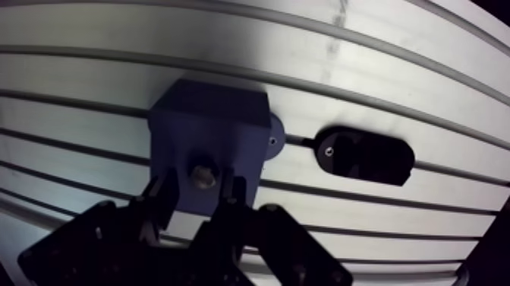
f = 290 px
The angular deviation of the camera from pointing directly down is 27°.
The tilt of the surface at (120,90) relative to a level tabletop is 0°.
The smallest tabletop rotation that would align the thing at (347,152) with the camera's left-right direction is 1°.
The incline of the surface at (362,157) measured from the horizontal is 33°.
